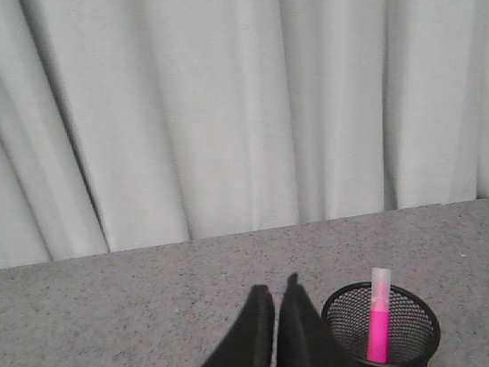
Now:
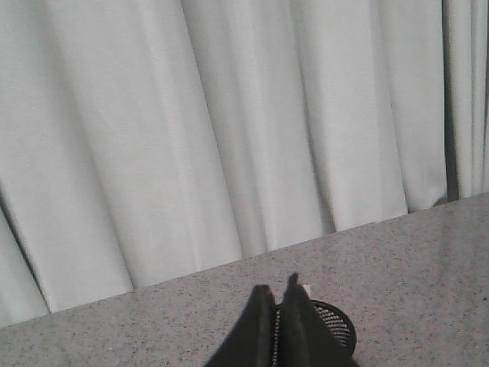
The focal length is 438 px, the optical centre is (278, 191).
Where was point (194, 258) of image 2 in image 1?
[253, 217]
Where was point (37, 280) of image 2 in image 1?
[99, 218]
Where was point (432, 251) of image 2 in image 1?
out of view
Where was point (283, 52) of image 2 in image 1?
[379, 9]
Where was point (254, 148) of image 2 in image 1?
[331, 112]
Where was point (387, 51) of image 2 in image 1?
[488, 20]
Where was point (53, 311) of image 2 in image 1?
[112, 250]
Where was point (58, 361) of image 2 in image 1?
[118, 301]
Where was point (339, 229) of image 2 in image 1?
[402, 206]
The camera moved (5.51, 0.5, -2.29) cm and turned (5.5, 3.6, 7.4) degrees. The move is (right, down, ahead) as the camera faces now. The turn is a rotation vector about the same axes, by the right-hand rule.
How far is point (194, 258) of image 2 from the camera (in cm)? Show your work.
Match in image 1: (253, 217)
Lens distortion: small
Without the rotation = (253, 217) rotated by (-5.5, -3.6, -7.4) degrees = (231, 265)
Disparity in x = 231 - 194 = 37 px
Pixels from centre = 231 - 278 = -47 px
Depth = (focal length * move right - pixels from centre * move ahead) / disparity = (438 * 5.51 - (-47) * (-2.29)) / 37 = (2413.38 - 107.63) / 37 = 2305.75 / 37 = 62.3 cm
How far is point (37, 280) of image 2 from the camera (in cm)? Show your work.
Match in image 1: (99, 218)
Lens distortion: small
Without the rotation = (99, 218) rotated by (-5.5, -3.6, -7.4) degrees = (71, 288)
Disparity in x = 71 - 37 = 34 px
Pixels from centre = 71 - 278 = -207 px
Depth = (focal length * move right - pixels from centre * move ahead) / disparity = (438 * 5.51 - (-207) * (-2.29)) / 34 = (2413.38 - 474.03) / 34 = 1939.35 / 34 = 57.0 cm
